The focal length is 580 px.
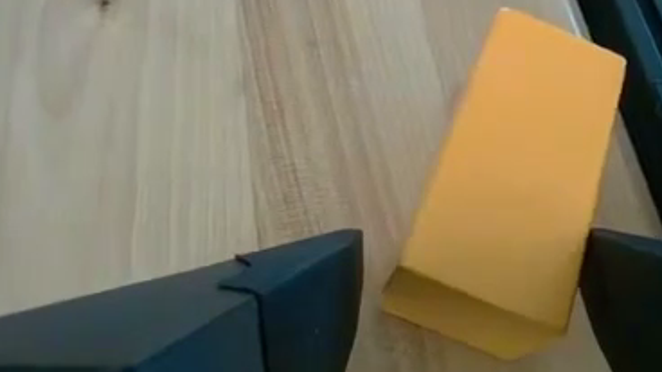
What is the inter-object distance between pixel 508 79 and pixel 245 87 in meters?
0.068

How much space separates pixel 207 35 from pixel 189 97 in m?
0.020

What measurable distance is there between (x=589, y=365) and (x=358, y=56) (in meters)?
0.100

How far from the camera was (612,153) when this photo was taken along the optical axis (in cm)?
16.1

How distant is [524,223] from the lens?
0.108 m

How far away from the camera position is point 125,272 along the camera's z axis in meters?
0.130

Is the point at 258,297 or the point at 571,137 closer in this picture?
the point at 258,297

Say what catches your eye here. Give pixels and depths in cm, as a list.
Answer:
- orange oblong block (515,177): 11.1 cm

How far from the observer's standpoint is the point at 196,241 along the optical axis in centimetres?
13.5

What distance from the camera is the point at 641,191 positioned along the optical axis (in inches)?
6.19

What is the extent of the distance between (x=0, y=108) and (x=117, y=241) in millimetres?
42

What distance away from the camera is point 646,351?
84 mm

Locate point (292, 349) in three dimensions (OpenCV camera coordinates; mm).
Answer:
(-4, 19, 69)

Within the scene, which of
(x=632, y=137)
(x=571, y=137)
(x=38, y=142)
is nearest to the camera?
(x=571, y=137)

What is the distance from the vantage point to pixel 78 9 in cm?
15.5

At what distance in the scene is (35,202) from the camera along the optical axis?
0.134 metres

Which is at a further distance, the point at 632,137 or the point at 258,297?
the point at 632,137

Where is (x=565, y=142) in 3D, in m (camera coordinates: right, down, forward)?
(0.049, -0.009, 0.115)
